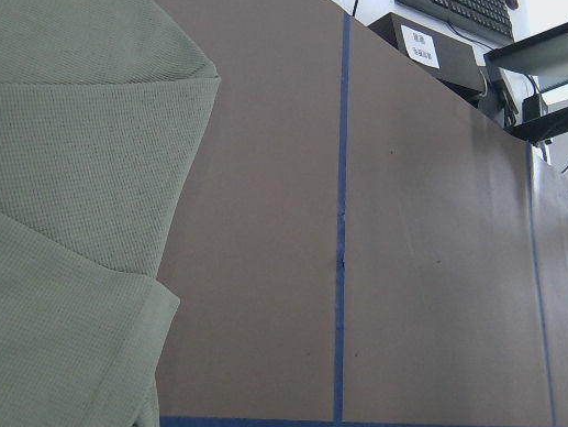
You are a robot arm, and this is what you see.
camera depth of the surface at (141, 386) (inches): 11.3
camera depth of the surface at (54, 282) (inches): 10.7
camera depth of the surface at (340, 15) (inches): 20.9
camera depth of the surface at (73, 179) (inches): 11.5
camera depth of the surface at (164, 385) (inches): 12.0
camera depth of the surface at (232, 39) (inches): 16.3
